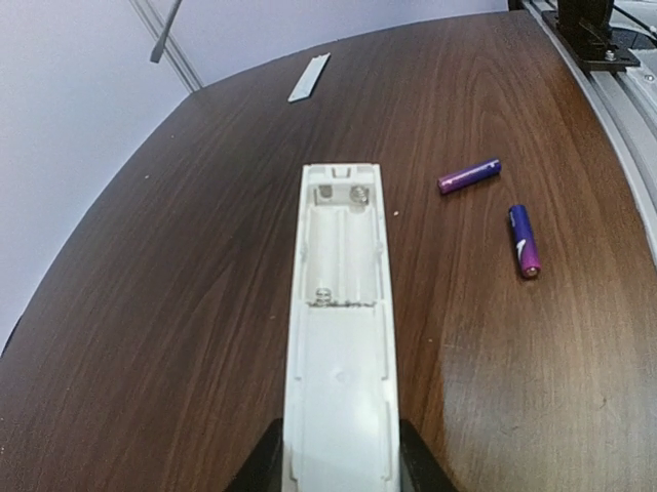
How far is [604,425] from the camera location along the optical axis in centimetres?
10.0

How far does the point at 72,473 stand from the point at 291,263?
24.0 cm

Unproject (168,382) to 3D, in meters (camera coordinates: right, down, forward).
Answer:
(-0.110, 0.083, 0.197)

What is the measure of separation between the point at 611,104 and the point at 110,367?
460mm

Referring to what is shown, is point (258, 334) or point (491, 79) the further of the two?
point (491, 79)

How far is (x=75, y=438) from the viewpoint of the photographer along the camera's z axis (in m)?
0.194

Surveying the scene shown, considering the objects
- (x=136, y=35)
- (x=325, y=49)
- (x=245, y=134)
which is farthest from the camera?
(x=136, y=35)

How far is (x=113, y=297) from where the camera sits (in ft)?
0.935

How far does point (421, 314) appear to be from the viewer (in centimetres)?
16.7

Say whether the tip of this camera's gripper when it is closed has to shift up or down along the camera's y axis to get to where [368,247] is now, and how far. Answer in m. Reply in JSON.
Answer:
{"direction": "up", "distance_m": 0.056}

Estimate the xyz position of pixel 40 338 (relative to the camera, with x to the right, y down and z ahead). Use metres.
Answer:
(-0.364, 0.102, 0.308)

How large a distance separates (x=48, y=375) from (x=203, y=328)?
0.226 m

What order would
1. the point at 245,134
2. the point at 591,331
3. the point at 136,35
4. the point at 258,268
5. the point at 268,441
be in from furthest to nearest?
the point at 136,35 > the point at 245,134 > the point at 258,268 > the point at 591,331 > the point at 268,441

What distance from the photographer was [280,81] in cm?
47.2

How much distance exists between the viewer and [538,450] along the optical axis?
0.107 m

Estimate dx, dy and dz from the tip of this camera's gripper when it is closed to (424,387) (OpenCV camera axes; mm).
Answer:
(38, 6, 50)

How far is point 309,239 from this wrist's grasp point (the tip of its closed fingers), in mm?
64

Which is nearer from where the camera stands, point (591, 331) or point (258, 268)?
point (591, 331)

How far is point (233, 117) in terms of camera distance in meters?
0.445

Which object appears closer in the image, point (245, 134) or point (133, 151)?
point (245, 134)

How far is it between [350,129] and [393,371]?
0.852 ft

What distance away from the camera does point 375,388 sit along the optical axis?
0.083 meters

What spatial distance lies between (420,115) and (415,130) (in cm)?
2.5

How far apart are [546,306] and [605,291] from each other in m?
0.033

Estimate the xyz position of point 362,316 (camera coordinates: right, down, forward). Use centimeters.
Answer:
(0.7, 1.7, 9.5)

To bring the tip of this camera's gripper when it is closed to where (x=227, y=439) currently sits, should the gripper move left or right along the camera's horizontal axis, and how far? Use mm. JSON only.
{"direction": "left", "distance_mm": 59}

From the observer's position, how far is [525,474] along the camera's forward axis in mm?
103
